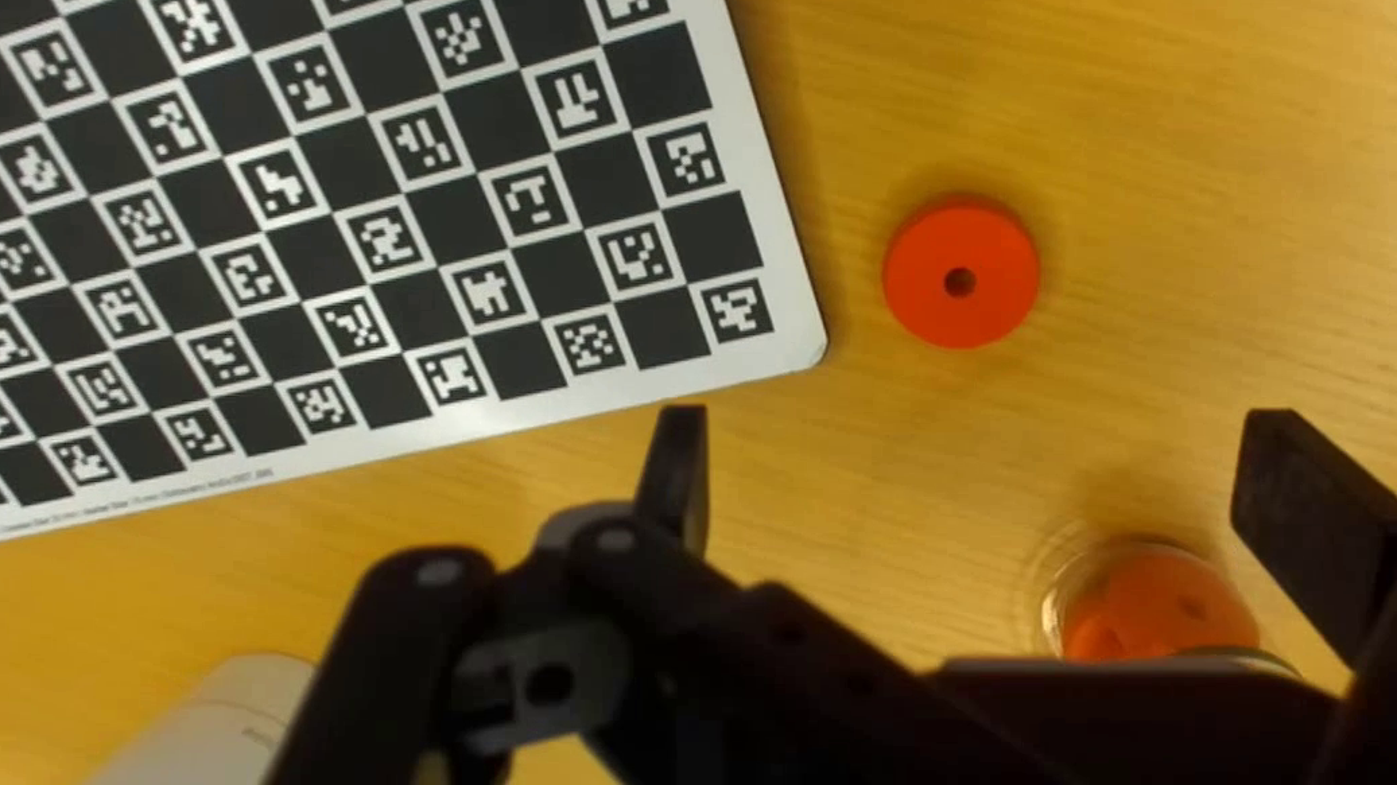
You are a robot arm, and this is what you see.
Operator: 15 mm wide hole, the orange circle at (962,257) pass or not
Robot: No
